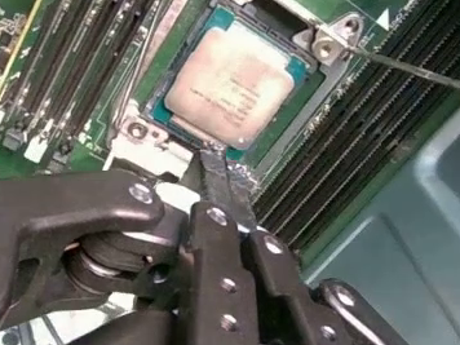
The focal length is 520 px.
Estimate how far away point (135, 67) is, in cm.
20.7
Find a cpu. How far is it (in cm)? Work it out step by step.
Location: (231, 88)
Edges: (199, 129), (263, 38)
Span in the image = √((263 − 199)² + (129 − 38)²) = 111 px
Real span ≈ 4.4 cm
Depth = focal length × real span / span in the image = 520 × 4.4 / 111 = 20.6 cm
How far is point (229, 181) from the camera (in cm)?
15.2
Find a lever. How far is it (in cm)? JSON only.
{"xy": [425, 74], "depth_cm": 15.9}
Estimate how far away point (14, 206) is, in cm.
8.8
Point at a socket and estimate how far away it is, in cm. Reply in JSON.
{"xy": [184, 54], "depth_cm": 20.8}
